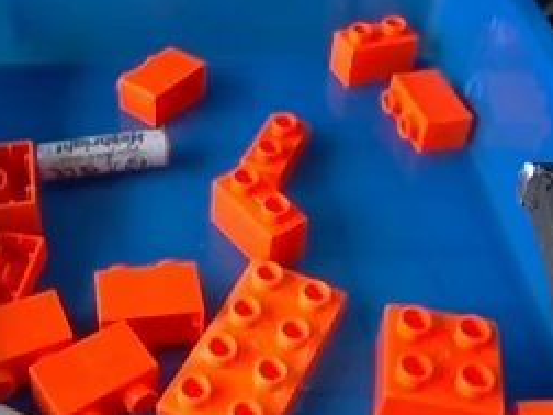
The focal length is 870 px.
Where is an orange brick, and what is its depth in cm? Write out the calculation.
Position in the image: (231, 396)
Edge pixels: (205, 335), (303, 384)
Apparent size = sqrt((303 - 205)^2 + (384 - 335)^2) = 110 px
Actual size: about 2.9 cm
Distance from the camera = focal length * actual size / apparent size = 870 * 2.9 / 110 = 22.9 cm
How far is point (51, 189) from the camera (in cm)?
29.7
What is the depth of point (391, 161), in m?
0.309
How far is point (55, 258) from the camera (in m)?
0.273
